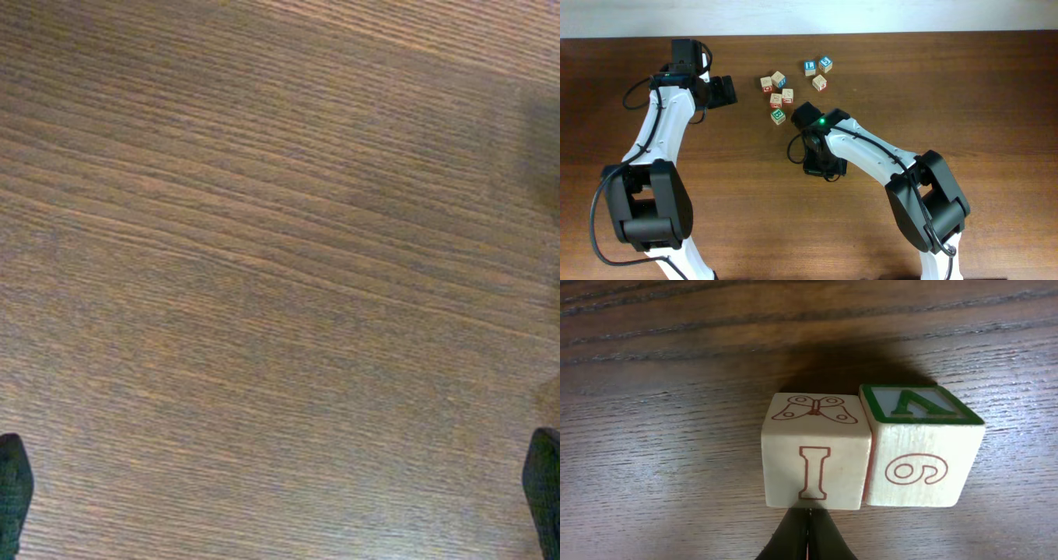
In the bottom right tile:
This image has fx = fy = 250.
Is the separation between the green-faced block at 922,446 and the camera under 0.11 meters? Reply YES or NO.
YES
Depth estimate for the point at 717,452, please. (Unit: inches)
Approximately 4.3 inches
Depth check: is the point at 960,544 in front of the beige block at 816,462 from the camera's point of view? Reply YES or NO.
NO
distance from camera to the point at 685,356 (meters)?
Approximately 0.090 meters
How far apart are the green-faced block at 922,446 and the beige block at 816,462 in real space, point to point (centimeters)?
Approximately 2.9 centimeters
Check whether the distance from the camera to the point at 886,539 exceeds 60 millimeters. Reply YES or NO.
YES
